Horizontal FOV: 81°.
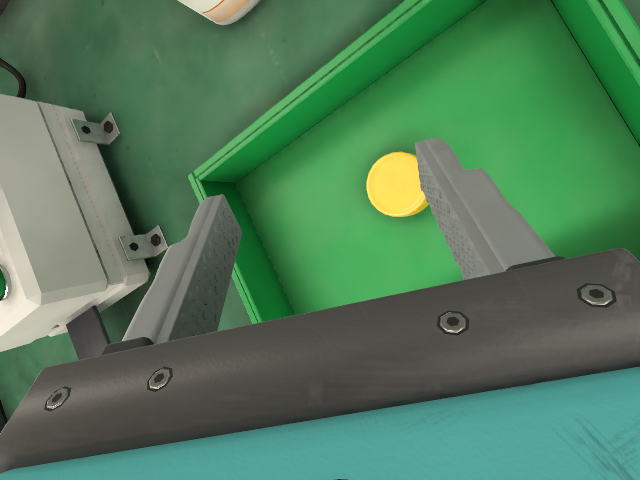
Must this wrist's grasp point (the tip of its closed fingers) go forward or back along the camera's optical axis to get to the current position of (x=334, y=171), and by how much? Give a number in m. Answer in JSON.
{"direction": "forward", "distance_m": 0.163}

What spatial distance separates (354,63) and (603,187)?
177 mm

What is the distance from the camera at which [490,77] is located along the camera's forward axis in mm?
257

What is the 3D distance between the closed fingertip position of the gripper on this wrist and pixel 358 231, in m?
0.162

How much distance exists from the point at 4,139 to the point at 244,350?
0.412 m

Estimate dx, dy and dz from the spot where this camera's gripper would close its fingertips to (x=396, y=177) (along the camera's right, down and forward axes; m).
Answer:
(0.054, -0.025, 0.119)

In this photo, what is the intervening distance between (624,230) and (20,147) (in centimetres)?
49.4

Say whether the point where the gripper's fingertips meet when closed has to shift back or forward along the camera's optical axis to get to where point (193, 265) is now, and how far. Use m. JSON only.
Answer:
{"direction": "back", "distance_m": 0.036}

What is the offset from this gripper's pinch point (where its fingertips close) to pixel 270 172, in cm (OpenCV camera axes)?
(-4.6, -4.1, 19.2)

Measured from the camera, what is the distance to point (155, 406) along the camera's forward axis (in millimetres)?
62

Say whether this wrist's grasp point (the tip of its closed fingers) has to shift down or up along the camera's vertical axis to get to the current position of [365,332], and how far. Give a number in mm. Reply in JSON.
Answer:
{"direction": "down", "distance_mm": 35}

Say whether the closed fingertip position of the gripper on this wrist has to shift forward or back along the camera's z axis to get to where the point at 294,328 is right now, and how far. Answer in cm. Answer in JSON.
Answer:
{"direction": "back", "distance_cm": 8.5}

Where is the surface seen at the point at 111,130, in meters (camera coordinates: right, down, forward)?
(-0.239, -0.125, 0.432)

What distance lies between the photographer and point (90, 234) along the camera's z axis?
379 millimetres

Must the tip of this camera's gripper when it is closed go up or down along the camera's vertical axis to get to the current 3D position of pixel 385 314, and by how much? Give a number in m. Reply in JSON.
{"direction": "down", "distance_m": 0.032}

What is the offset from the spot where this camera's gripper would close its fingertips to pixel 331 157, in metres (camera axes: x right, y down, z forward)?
(0.009, -0.049, 0.163)

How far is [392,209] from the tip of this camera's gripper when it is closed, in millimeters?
133

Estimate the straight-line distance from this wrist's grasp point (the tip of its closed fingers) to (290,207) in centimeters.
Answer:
18.8

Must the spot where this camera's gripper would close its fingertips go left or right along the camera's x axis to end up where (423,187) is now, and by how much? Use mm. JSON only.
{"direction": "right", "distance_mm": 38}

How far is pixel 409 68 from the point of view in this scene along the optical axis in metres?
0.280
